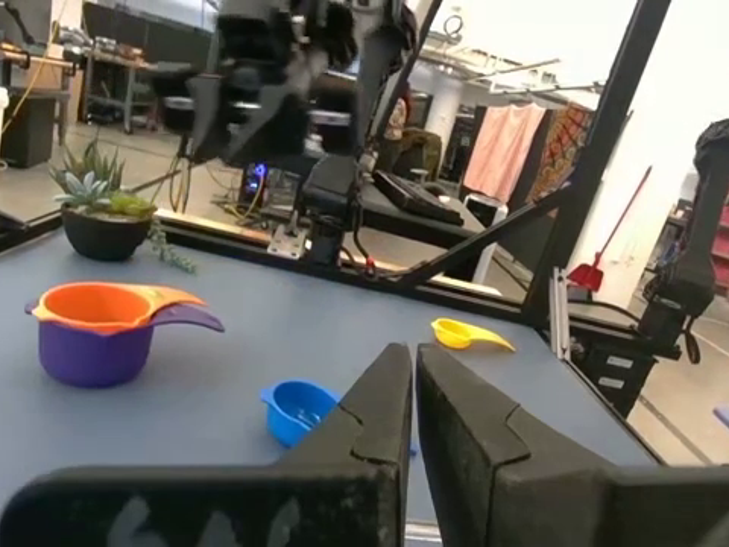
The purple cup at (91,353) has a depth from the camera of 37 cm.
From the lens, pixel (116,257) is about 61 cm away.
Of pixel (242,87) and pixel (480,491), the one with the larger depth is pixel (242,87).
